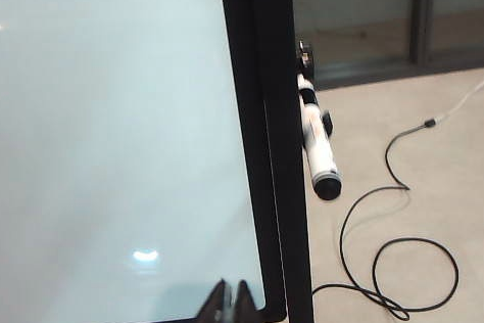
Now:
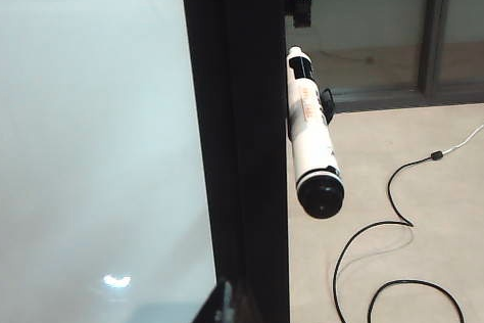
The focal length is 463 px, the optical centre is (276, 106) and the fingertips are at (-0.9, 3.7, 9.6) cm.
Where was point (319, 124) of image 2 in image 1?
[325, 139]
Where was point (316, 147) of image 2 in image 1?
[322, 157]
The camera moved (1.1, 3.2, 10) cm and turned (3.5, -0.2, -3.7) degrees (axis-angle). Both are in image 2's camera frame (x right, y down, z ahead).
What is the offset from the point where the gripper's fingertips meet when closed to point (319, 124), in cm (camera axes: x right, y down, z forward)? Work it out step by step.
Same point in image 1: (325, 139)
Lens distortion: small
With the camera's turn undone = (325, 139) rotated by (-3.5, 0.2, 3.7) degrees = (324, 171)
Disparity in y = 171 - 124 = 47 px
Pixels from centre = 171 - 106 = 65 px
Depth = (focal length · move down - pixels from centre · move ahead) / disparity = (463 · 3.2 - 65 · 10) / 47 = (1481.6 - 650) / 47 = 831.6 / 47 = 17.7 cm
Right of the camera = (x - centre x) · depth / focal length = (319 - 276) · 17.7 / 463 = 1.6 cm
Down from the camera = (y - centre y) · depth / focal length = (124 - 106) · 17.7 / 463 = 0.7 cm
Offset = (right, down, depth) - fingertips = (1.6, 0.7, 17.7) - (-0.9, 3.7, 9.6) = (2.5, -3.0, 8.1) cm
If I closed now, would that point be between the fingertips? no
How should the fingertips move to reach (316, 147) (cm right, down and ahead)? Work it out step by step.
Same point in image 1: (322, 157)
Lens distortion: small
With the camera's turn undone = (322, 157) rotated by (-3.5, 0.2, 3.7) degrees = (320, 189)
Disparity in y = 189 - 147 = 42 px
Pixels from centre = 189 - 106 = 83 px
Depth = (focal length · move down - pixels from centre · move ahead) / disparity = (463 · 3.2 - 83 · 10) / 42 = (1481.6 - 830) / 42 = 651.6 / 42 = 15.5 cm
Right of the camera = (x - centre x) · depth / focal length = (316 - 276) · 15.5 / 463 = 1.3 cm
Down from the camera = (y - centre y) · depth / focal length = (147 - 106) · 15.5 / 463 = 1.4 cm
Offset = (right, down, depth) - fingertips = (1.3, 1.4, 15.5) - (-0.9, 3.7, 9.6) = (2.2, -2.3, 5.9) cm
If I closed now, would that point be between the fingertips? no
